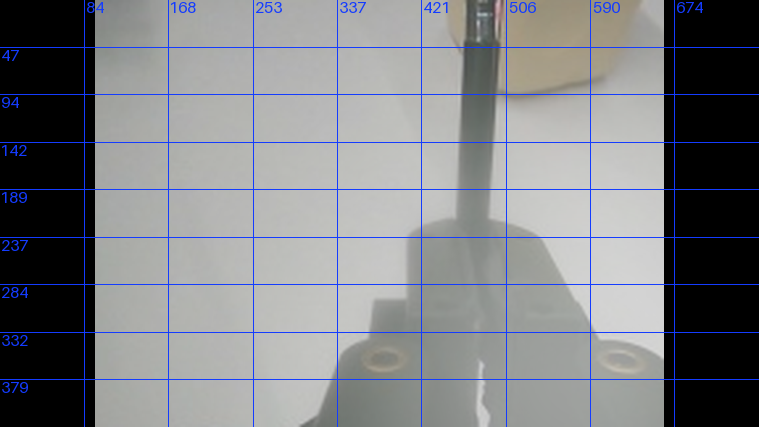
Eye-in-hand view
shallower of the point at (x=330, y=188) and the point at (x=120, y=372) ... The point at (x=120, y=372)
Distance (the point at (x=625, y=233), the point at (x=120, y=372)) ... 22.4 centimetres
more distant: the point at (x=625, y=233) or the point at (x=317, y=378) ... The point at (x=625, y=233)
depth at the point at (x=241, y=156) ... 29.1 centimetres
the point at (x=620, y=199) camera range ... 27.1 centimetres
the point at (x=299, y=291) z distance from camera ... 24.5 centimetres
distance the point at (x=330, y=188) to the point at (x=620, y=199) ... 14.0 centimetres
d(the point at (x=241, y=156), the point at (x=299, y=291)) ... 8.4 centimetres
